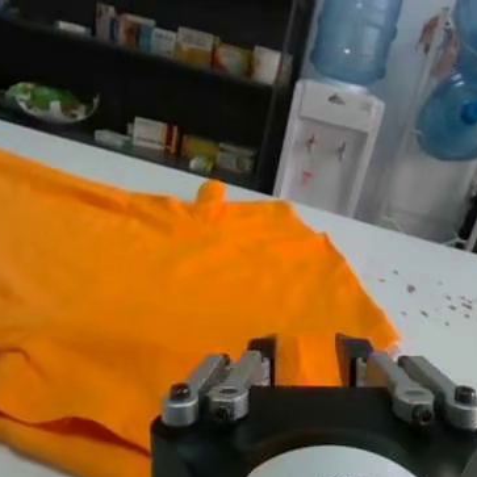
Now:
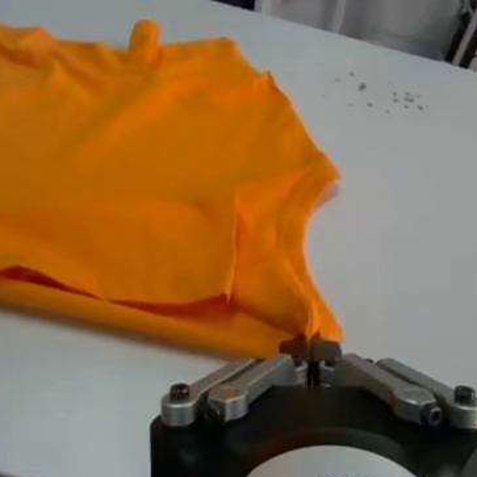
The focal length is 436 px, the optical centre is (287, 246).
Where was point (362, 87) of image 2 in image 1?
[410, 289]
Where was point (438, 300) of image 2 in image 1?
out of view
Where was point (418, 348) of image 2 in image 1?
out of view
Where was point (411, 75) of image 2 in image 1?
[461, 274]
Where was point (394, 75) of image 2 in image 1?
[443, 274]
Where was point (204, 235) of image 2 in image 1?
out of view
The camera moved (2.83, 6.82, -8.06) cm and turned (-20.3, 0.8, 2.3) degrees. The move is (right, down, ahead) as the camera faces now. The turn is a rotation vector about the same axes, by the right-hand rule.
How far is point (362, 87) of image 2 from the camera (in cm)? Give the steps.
Same point in image 1: (410, 289)
Lens distortion: small
Without the rotation = (410, 289) rotated by (20.3, -0.8, -2.3) degrees = (406, 127)
Disparity in x = 406 − 362 = 44 px
Pixels from centre = 406 − 287 = 119 px
Depth = (focal length × move right − pixels from centre × move ahead) / disparity = (436 × 2.83 − 119 × (-8.06)) / 44 = (1233.88 − (-959.14)) / 44 = 2193.02 / 44 = 49.8 cm
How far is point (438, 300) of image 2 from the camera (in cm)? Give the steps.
Same point in image 1: out of view, so can't triangulate
Depth ≈ 28.4 cm
